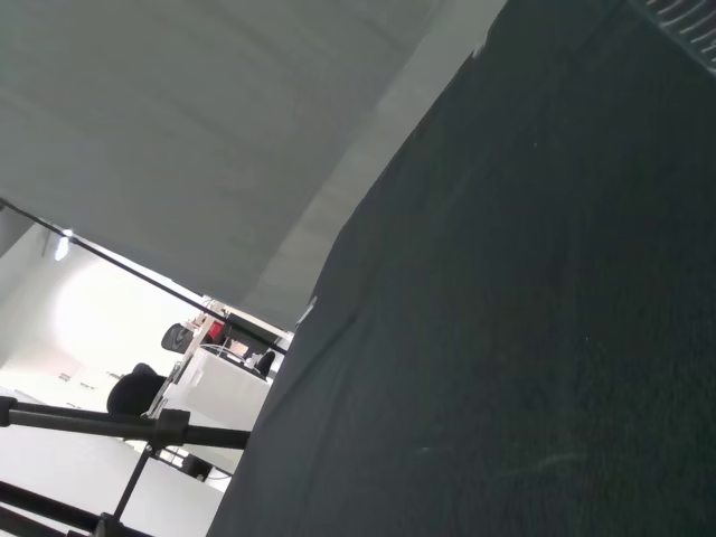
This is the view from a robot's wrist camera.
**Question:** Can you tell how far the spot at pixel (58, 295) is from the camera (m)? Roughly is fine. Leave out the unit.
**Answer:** 4.83

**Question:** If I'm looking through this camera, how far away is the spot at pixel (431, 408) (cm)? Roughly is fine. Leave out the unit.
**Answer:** 29

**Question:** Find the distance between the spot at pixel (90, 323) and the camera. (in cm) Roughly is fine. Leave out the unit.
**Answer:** 487

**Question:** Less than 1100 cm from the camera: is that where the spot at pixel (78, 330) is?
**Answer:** Yes

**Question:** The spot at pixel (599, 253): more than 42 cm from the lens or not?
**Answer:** No

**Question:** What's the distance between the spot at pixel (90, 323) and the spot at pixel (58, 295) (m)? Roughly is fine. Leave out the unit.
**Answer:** 0.29

